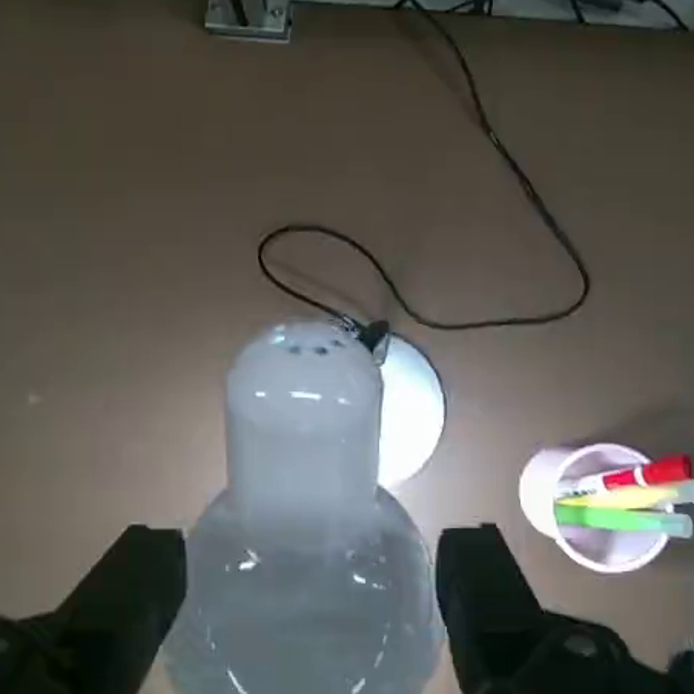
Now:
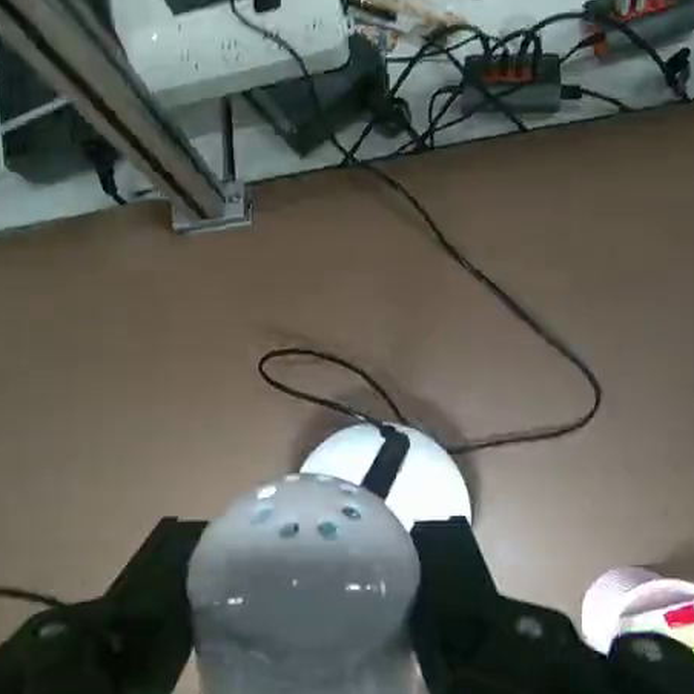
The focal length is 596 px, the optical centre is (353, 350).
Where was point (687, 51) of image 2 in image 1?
out of view
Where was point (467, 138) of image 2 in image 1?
[525, 15]
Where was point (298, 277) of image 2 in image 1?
[326, 109]
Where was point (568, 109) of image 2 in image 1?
[629, 13]
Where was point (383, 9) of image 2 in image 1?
out of view
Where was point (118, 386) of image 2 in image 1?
[118, 175]
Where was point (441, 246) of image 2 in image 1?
[474, 115]
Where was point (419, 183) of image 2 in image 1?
[468, 47]
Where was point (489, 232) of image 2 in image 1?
[523, 113]
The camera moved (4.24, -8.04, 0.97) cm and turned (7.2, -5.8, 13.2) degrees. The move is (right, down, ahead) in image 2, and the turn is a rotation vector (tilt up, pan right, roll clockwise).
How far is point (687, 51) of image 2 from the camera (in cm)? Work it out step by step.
Same point in image 1: out of view, so can't triangulate
Depth by eye ≈ 55.2 cm
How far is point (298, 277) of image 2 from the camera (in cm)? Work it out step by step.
Same point in image 1: (326, 109)
Lens distortion: small
Corrected for the turn = (326, 109) rotated by (-7.2, 5.8, -13.2) degrees = (342, 198)
Shift in y = 198 - 277 = -79 px
Pixels from centre = 198 - 350 = -152 px
Depth = (focal length × move down - pixels from centre × move ahead) / shift = (596 × (-8.04) - (-152) × 0.97) / (-79) = (-4791.84 - (-147.44)) / (-79) = -4644.4 / (-79) = 58.8 cm
